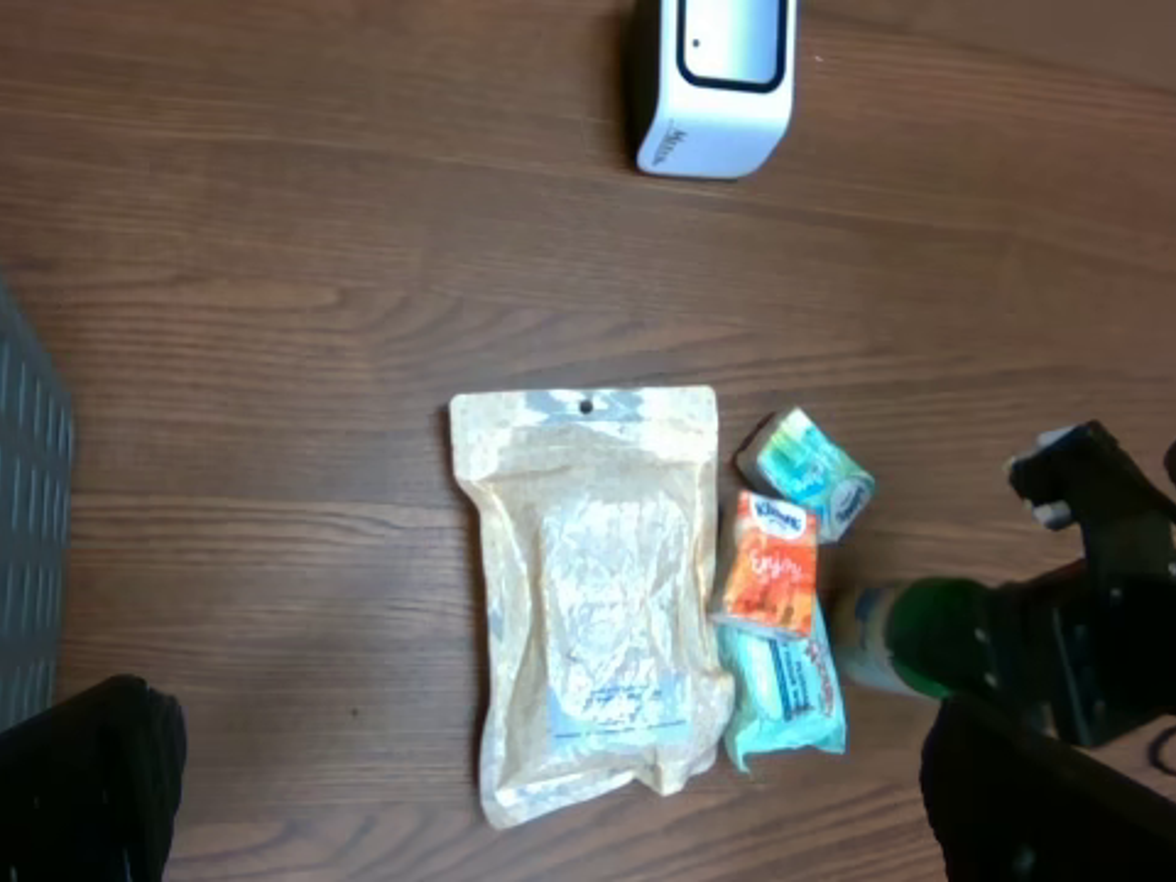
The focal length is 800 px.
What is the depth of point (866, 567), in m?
0.516
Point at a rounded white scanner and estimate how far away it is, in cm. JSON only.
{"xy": [714, 47], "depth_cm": 46.8}
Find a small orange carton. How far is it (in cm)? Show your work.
Position in the image: (768, 601)
Edge pixels: (761, 632), (780, 501)
Apparent size = √((780 - 761)² + (632 - 501)²) = 132 px
Real size ≈ 7.6 cm
Distance = focal length × real size / apparent size = 800 × 7.6 / 132 = 46.1 cm
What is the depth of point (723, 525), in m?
0.495
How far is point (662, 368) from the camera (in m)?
0.502
